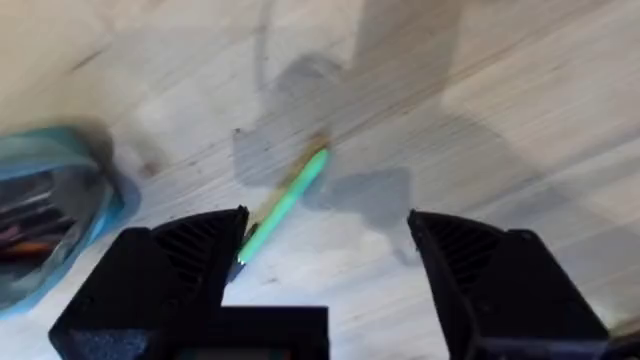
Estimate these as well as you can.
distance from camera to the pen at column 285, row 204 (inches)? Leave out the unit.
10.6

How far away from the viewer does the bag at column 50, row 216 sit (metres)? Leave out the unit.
0.258

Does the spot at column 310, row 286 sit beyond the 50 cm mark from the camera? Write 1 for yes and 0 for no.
0

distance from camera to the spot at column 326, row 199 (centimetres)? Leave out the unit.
27.3

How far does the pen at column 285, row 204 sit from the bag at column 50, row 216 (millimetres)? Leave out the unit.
166

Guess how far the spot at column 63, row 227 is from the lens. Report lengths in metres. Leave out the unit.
0.261

